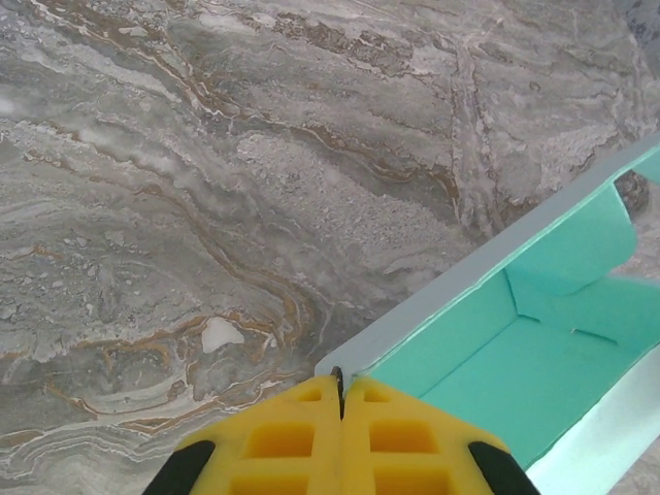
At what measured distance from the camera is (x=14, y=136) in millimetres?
213

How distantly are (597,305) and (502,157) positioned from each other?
0.20 m

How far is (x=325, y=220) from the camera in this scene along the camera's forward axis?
263 millimetres

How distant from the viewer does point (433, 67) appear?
35.2 cm

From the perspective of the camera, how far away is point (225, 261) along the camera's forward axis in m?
0.23

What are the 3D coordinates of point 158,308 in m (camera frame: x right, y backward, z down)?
(-0.092, -0.210, 0.032)

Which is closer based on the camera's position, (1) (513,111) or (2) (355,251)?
(2) (355,251)

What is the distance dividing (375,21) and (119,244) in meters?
0.28

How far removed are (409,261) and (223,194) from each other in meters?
0.13

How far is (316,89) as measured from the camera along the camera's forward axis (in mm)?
297

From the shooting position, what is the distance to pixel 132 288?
0.685 ft

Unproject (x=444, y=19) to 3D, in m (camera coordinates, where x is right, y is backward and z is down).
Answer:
(0.105, -0.383, -0.219)

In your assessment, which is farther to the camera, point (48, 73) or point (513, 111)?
point (513, 111)

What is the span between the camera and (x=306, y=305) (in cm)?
23.9

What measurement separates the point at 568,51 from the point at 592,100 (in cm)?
6.5

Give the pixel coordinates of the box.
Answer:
[536,340]

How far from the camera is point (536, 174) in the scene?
1.155 feet

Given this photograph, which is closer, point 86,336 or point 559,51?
point 86,336
